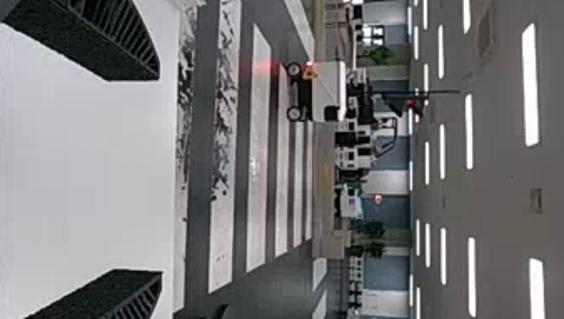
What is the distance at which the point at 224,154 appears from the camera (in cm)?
267.6

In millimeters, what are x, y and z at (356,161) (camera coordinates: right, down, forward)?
(1924, 47, 9344)

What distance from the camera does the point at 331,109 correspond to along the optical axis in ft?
14.697

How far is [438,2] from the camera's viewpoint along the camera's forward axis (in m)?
8.820

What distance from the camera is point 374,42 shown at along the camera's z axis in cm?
1397.6

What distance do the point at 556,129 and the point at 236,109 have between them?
9.411 feet

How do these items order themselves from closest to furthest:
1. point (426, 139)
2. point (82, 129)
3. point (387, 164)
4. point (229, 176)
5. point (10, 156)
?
point (10, 156) < point (82, 129) < point (229, 176) < point (426, 139) < point (387, 164)

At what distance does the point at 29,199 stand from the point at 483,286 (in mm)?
6090

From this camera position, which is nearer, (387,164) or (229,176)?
(229,176)

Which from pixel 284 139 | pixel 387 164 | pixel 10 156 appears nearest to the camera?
pixel 10 156

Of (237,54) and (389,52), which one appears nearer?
(237,54)

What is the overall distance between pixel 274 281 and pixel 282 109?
2008 mm

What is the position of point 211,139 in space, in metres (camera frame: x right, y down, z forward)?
(-0.476, -0.133, 2.470)

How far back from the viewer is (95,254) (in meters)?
0.426

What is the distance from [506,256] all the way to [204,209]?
391.5 cm

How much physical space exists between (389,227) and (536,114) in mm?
10352

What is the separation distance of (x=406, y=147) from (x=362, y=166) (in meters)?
4.223

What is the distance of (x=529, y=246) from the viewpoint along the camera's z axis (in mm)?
3658

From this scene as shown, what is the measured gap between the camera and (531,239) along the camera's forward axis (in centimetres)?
363.3

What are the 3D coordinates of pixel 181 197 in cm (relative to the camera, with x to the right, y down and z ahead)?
(-57.5, 22.1, 208.3)

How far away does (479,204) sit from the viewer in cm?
544.5

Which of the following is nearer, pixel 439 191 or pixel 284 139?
pixel 284 139

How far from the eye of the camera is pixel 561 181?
3.075 metres
